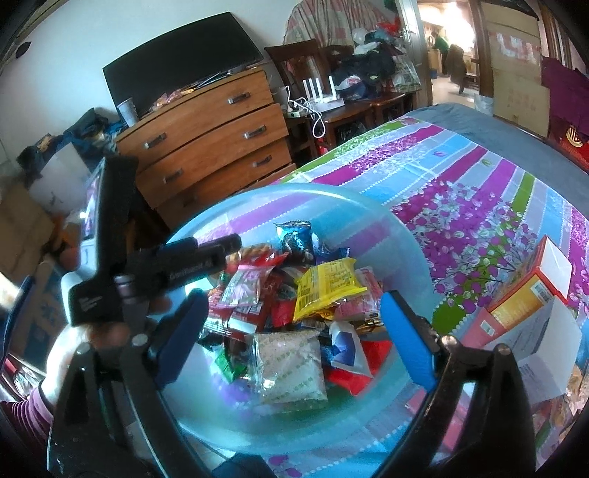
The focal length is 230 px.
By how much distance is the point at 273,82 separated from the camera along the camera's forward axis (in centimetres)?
126.5

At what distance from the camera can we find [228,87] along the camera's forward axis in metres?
0.88

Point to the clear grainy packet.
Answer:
[291, 366]

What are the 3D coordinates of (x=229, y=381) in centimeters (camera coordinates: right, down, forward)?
(-8.1, 19.6, 24.6)

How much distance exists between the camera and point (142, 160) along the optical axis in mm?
834

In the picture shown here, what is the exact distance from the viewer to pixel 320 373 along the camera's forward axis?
0.20 metres

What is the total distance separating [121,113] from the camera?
0.74 meters

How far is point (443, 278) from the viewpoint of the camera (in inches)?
11.81

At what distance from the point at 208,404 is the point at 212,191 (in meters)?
1.03

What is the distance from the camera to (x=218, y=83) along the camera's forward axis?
0.84m

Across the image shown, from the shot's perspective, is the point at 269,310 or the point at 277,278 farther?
the point at 277,278

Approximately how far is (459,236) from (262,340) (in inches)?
15.26

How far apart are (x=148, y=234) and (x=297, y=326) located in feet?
3.38

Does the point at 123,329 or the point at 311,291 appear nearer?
the point at 123,329

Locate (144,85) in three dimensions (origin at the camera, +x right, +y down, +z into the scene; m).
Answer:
(-0.740, -0.755, 0.776)

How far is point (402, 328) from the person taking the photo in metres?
0.08

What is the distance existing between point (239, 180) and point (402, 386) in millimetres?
1172

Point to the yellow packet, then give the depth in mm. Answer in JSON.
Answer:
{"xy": [326, 287], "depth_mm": 236}

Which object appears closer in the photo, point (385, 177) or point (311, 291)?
point (311, 291)
